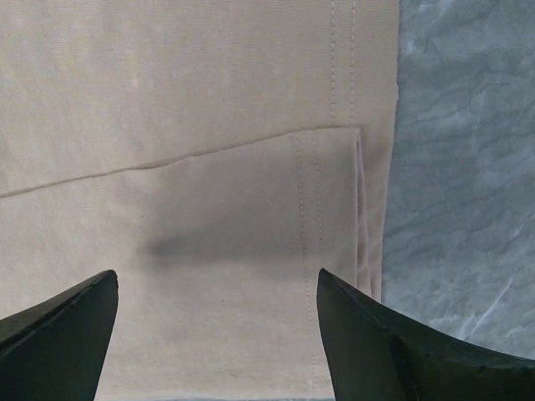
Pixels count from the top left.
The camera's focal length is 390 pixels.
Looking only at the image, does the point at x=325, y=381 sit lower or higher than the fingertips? lower
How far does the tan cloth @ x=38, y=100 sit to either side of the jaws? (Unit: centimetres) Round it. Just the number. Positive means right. -7
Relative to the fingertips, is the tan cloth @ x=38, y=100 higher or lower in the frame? higher
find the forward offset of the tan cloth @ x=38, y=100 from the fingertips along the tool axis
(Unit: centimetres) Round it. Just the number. 5
